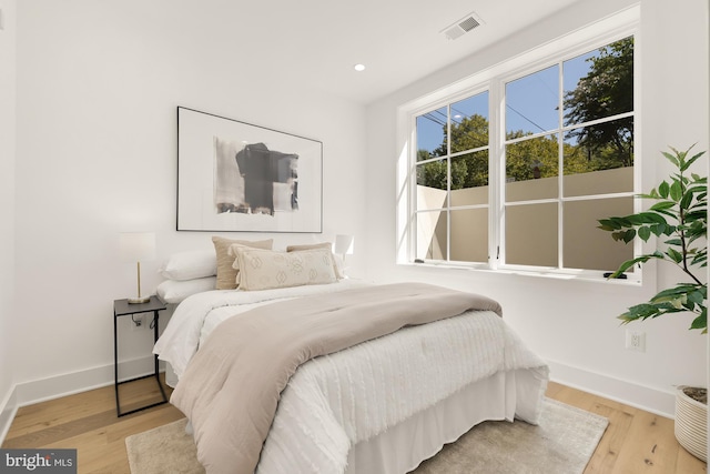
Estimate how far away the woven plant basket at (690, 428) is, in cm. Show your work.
Endpoints: (697, 387), (697, 458)
Real size: about 35.1 cm
Size in the image = 458 - 387 = 71 px
Focal length: about 330 px
Depth = focal length * real size / size in the image = 330 * 35.1 / 71 = 163.1 cm
